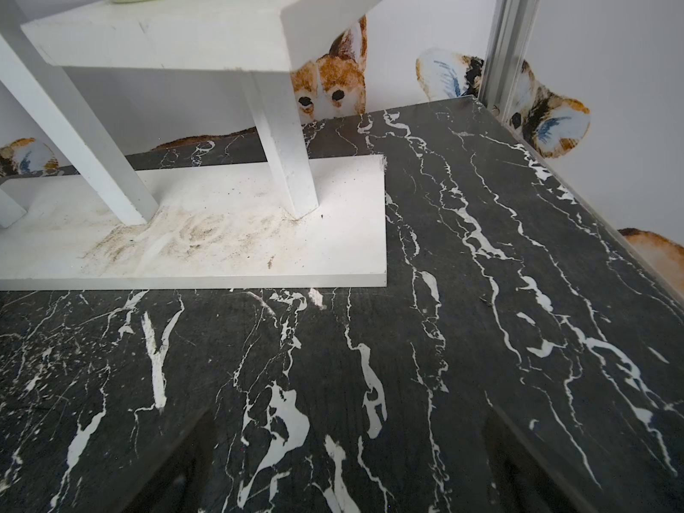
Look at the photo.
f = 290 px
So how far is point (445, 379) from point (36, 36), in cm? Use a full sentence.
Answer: Taking depth into account, point (445, 379) and point (36, 36) are 26.9 cm apart.
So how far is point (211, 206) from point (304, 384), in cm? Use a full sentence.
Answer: Taking depth into account, point (211, 206) and point (304, 384) are 18.8 cm apart.
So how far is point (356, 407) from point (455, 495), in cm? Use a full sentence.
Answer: Taking depth into account, point (356, 407) and point (455, 495) are 9.2 cm apart.
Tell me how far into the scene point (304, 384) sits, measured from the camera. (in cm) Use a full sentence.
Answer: The depth of point (304, 384) is 17.9 cm.
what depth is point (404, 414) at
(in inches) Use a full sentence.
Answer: Point (404, 414) appears at a camera distance of 6.3 in.
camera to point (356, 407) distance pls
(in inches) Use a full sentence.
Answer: The distance between the lens and point (356, 407) is 6.6 in.
